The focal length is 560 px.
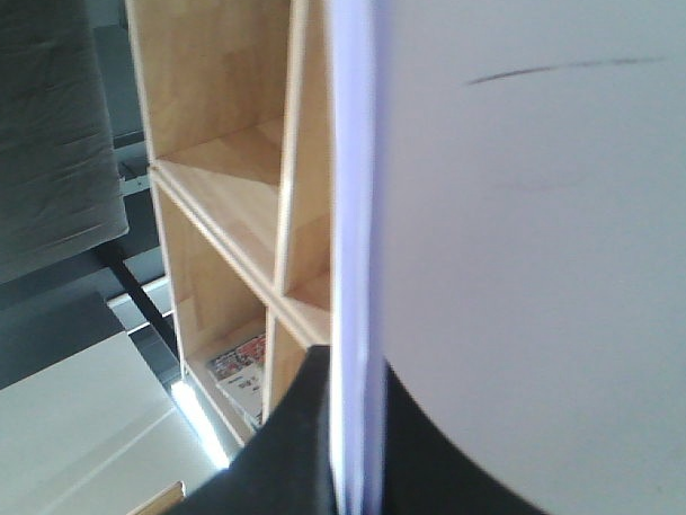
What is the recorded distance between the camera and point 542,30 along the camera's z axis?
18.4 cm

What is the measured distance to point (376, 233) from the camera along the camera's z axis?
0.255 m

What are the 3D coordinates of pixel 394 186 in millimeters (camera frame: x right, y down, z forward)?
(22, -30, 234)

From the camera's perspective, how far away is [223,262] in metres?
1.009

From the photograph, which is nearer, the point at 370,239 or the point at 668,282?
the point at 370,239

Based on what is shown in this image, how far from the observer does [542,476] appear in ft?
0.744

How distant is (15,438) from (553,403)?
2.105 meters

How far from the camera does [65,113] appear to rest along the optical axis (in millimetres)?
1405

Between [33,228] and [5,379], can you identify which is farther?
[5,379]

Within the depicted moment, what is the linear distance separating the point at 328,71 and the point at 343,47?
0.394 metres

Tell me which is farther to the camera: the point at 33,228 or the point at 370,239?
the point at 33,228

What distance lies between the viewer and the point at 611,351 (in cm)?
21.1

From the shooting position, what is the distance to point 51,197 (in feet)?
4.987

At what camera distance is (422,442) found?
0.265 feet

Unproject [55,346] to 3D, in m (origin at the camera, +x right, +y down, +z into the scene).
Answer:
(-1.055, 0.327, 2.073)

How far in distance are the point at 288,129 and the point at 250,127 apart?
0.361 metres

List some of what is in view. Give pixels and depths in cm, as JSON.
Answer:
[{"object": "paper", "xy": [523, 275], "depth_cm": 22.5}]

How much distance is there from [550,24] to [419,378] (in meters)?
0.147
